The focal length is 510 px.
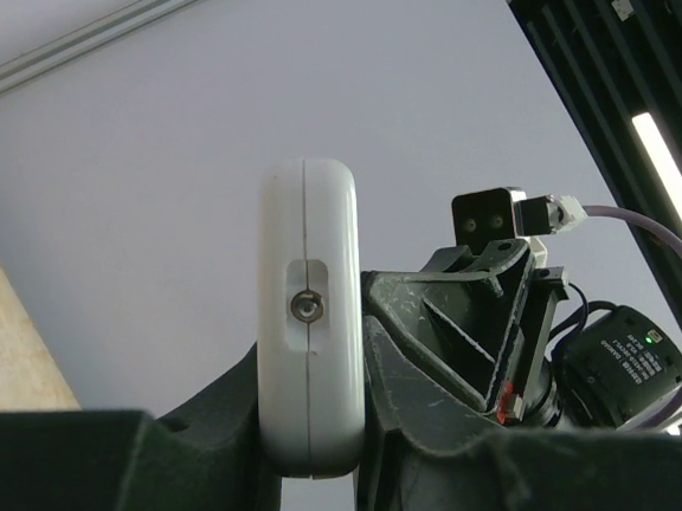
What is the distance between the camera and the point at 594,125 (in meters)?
2.49

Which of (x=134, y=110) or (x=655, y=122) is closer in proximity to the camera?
(x=134, y=110)

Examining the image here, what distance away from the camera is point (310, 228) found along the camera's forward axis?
3.46 inches

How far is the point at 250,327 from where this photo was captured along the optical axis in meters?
0.83

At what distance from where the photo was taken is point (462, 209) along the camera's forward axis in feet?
1.09

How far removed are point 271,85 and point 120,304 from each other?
0.43 metres

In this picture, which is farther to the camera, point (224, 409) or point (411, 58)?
point (411, 58)

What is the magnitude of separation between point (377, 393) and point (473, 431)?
0.02 metres

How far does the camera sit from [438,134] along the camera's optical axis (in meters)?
0.88

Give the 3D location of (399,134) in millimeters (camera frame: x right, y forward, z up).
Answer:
(99, 875, 206)

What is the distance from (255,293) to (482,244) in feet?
1.85

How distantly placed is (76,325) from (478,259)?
28.53 inches

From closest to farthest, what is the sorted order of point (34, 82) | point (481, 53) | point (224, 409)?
point (224, 409)
point (34, 82)
point (481, 53)

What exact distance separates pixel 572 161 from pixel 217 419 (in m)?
0.96

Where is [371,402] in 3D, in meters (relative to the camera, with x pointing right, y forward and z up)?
(0.005, 0.094, -0.027)

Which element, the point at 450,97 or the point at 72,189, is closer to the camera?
the point at 72,189

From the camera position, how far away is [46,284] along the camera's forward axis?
790 millimetres

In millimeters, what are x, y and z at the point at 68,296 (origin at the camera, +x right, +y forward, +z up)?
(-433, 794, -65)

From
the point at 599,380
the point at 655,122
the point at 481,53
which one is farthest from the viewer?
the point at 655,122

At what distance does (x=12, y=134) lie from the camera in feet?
2.59

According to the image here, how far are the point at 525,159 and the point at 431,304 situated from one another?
2.484ft

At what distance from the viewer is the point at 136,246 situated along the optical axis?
0.81 m

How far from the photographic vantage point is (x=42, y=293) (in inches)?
30.99
